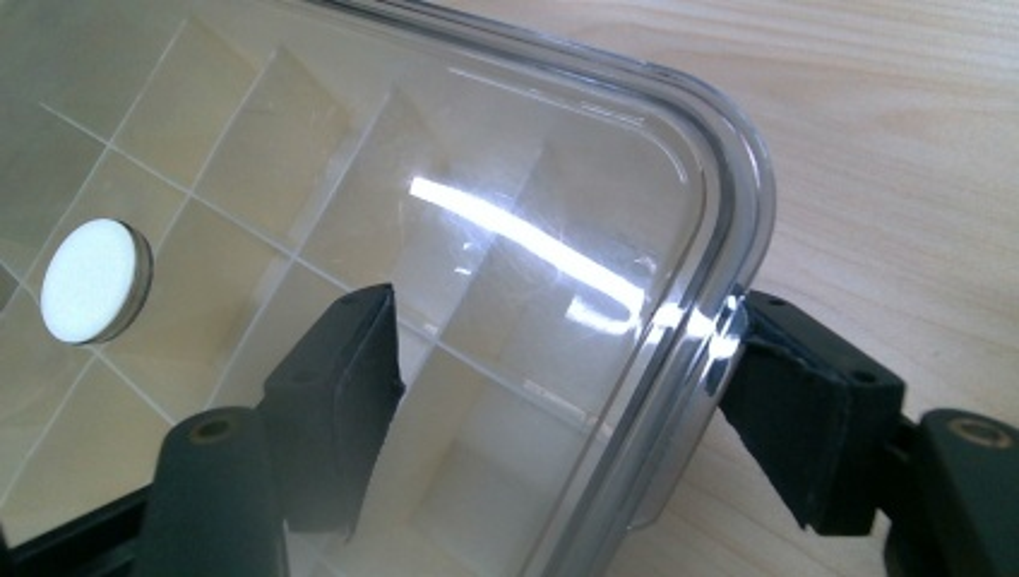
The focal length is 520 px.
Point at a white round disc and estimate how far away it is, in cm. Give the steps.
Pixel: (94, 265)
Endpoints: (68, 342), (109, 219)
Size in pixels = √((109 - 68)² + (342 - 219)²) = 130 px
True size ≈ 3.5 cm
Distance = focal length × true size / size in pixels = 520 × 3.5 / 130 = 14.0 cm
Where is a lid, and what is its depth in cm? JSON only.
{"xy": [395, 164], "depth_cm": 18.0}
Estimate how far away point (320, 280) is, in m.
0.17
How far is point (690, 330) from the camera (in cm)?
9.1
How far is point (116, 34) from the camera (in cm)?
22.5
